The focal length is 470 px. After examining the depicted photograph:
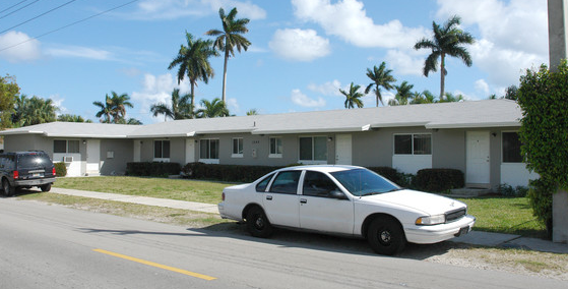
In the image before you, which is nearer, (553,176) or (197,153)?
(553,176)

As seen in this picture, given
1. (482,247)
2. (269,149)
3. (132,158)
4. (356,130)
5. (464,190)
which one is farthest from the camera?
(132,158)

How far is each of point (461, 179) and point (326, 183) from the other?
35.5 ft

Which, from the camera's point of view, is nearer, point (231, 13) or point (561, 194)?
point (561, 194)

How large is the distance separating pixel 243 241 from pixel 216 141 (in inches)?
754

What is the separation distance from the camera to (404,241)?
25.6ft

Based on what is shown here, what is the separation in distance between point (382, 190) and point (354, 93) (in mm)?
51649

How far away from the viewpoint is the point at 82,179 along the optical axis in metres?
27.4

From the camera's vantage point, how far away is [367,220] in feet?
26.7

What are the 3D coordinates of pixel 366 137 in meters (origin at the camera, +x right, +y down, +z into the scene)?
(3.72, -0.30, 21.19)

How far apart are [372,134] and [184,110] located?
115ft

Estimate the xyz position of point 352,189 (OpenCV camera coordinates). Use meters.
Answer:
(1.25, 0.83, 8.61)

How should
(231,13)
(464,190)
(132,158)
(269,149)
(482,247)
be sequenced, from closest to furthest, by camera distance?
1. (482,247)
2. (464,190)
3. (269,149)
4. (132,158)
5. (231,13)

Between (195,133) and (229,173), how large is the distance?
14.2ft

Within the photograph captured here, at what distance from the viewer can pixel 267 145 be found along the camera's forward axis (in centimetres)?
2512

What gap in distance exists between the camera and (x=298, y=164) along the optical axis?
22329 mm

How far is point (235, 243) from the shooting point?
9156 millimetres

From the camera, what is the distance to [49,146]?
30.0 meters

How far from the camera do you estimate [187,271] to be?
22.4 ft

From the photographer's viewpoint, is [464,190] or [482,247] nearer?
[482,247]

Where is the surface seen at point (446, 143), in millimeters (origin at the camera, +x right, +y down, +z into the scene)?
(6456, -20, 18622)

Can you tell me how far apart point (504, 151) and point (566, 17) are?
937cm

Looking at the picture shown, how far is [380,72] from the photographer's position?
56382mm
